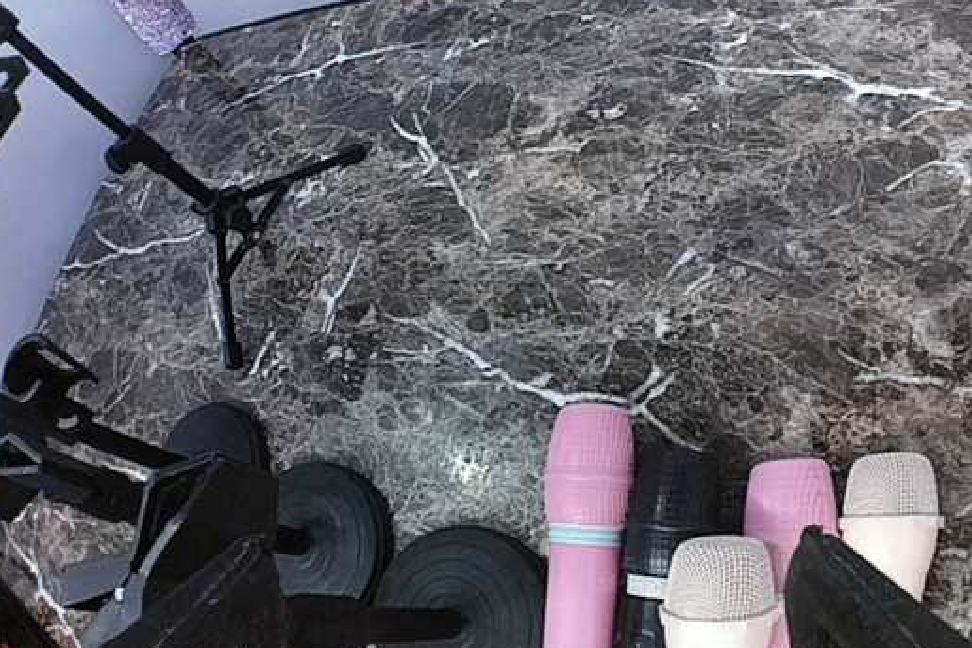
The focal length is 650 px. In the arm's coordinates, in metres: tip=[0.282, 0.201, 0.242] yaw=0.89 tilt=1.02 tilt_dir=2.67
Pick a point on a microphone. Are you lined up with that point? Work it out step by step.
Microphone: at (591, 460)
Where the gripper would land if lowered vertically: (675, 590)
Gap right in the image ≈ -0.039 m
Gap up in the image ≈ 0.065 m
Image right, in the arm's axes = (cos(yaw), sin(yaw)) = (cos(0.89), sin(0.89)) = (0.629, 0.777)
Image up, in the arm's axes = (-sin(yaw), cos(yaw)) = (-0.777, 0.629)
Move = gap right × image right + gap up × image up = -0.039 × (0.629, 0.777) + 0.065 × (-0.777, 0.629) = (-0.075, 0.011) m
New position = tip + move = (0.282, 0.201) + (-0.075, 0.011) = (0.207, 0.212) m
Length of the move = √((-0.075)² + 0.011²) = 0.076 m
Lined up (within 0.02 m)? 0.076 ≥ 0.02, so no
